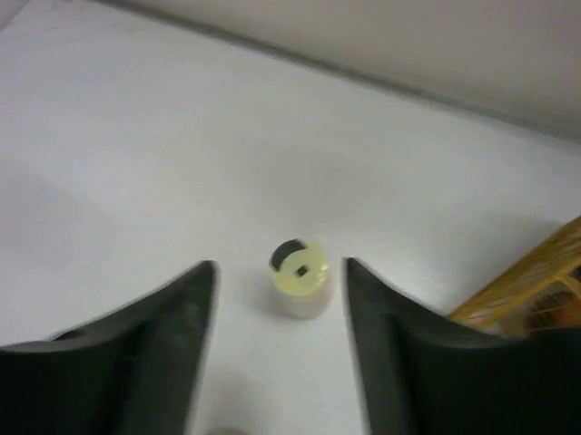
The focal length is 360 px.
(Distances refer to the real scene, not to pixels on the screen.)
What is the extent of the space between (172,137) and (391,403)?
1.469 feet

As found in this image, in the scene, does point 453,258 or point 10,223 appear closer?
point 453,258

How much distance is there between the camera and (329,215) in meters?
0.407

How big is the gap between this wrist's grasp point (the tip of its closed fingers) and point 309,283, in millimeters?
133

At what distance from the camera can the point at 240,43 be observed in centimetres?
51.0

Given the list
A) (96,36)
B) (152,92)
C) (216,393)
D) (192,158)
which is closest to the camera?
(216,393)

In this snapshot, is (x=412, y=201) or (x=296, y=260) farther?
(x=412, y=201)

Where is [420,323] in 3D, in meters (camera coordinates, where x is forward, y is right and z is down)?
(0.079, 0.028, 0.023)

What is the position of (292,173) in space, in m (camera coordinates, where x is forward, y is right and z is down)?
(0.430, 0.001, -0.056)

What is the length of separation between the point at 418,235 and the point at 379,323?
326 mm

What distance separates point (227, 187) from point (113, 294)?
17.6 cm

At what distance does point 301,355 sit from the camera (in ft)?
1.172

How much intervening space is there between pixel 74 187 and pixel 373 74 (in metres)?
0.411

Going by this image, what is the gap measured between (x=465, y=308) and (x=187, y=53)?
0.483 m

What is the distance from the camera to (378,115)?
17.66 inches

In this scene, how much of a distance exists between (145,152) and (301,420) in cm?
35.9

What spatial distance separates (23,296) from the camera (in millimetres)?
402

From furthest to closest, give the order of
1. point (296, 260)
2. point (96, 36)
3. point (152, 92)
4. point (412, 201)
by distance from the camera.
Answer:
1. point (96, 36)
2. point (152, 92)
3. point (412, 201)
4. point (296, 260)

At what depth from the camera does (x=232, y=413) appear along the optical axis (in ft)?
1.127

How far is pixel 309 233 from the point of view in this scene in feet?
1.318

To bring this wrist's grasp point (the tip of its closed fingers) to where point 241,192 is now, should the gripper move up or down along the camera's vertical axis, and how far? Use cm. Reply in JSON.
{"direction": "up", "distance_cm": 5.2}

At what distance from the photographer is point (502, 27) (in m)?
0.354

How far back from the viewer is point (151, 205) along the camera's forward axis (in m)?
0.430

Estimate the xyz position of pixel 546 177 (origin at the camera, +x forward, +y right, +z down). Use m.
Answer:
(0.403, 0.288, -0.049)

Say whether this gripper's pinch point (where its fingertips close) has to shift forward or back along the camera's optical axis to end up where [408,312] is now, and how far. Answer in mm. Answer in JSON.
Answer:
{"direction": "back", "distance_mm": 61}

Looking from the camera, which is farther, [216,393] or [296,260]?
[216,393]

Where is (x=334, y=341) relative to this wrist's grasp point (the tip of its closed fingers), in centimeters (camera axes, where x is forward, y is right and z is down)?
(21.1, 4.8, 10.3)
